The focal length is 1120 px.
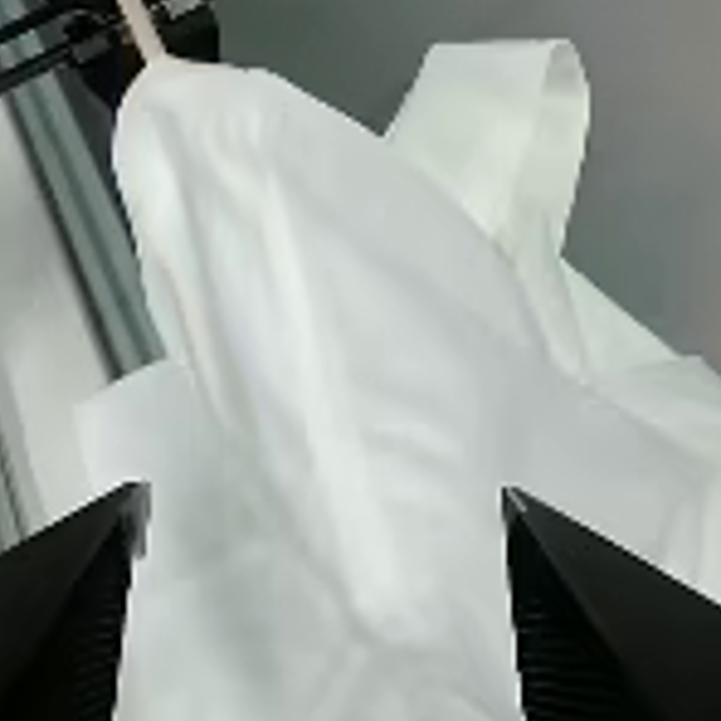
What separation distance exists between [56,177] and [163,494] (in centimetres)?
26.6

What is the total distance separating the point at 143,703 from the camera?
0.536 m

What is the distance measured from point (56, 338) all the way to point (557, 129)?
1.056 feet

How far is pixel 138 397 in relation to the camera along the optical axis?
62.8cm

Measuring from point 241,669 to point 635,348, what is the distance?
23.5cm

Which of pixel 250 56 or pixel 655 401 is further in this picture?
pixel 250 56

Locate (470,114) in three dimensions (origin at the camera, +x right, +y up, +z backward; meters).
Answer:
(0.055, 0.124, -0.572)

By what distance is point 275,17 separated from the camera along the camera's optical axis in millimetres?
704

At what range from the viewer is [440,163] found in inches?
22.56

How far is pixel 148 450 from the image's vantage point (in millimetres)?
607

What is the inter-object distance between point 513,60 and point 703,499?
246mm

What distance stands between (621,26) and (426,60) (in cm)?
9.9

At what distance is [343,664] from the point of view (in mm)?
503

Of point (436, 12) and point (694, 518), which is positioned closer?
point (694, 518)

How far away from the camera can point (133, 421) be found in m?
0.621

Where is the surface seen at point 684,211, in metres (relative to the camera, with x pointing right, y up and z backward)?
(0.148, 0.068, -0.521)

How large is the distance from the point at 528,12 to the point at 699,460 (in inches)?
11.12

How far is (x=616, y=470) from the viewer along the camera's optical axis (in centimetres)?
45.9

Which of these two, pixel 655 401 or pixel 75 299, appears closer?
pixel 655 401

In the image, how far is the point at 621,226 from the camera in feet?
1.753

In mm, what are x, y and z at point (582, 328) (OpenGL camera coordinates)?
(102, 14, -519)
